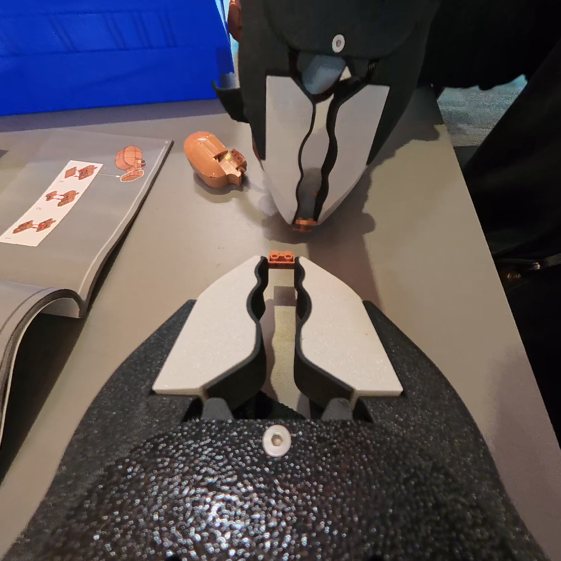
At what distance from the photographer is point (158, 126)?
0.262 meters

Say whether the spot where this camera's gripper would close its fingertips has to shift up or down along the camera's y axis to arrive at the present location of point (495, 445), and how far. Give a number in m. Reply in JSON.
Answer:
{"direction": "down", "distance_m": 0.108}

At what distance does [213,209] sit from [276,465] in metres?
0.204

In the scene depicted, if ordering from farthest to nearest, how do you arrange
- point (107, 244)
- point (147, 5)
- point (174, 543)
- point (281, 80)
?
1. point (147, 5)
2. point (107, 244)
3. point (281, 80)
4. point (174, 543)

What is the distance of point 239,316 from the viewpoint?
0.086 metres

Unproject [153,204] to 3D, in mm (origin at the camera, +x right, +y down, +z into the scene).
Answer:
(-115, -69, 213)

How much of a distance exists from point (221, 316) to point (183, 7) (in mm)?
291

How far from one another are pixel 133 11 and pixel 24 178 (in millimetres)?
179

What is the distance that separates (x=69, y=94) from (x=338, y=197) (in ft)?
1.045

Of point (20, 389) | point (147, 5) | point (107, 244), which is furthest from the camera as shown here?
point (147, 5)

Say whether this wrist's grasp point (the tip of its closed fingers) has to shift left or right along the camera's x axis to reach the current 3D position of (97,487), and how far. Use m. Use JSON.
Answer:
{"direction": "left", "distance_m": 0.032}

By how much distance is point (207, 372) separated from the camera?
0.219 feet

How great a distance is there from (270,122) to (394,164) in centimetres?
16.7

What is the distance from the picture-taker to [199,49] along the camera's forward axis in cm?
23.9

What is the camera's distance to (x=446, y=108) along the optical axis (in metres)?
1.639

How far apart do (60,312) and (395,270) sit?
0.810ft

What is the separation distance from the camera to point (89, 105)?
10.56 inches

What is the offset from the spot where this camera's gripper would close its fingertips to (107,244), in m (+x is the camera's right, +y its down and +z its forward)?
(-0.134, -0.017, 0.041)

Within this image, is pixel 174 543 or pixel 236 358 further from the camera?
pixel 236 358

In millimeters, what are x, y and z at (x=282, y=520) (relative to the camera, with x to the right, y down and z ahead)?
(0, 40, 39)

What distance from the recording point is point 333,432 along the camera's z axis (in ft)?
0.165

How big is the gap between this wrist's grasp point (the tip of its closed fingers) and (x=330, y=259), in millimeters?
66

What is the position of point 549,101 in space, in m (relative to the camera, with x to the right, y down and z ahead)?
(0.214, -0.142, 0.187)

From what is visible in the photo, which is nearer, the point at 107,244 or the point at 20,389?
the point at 20,389

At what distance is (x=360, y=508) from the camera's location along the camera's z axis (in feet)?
0.133

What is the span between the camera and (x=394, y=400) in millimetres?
61

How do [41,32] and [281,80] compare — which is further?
[41,32]
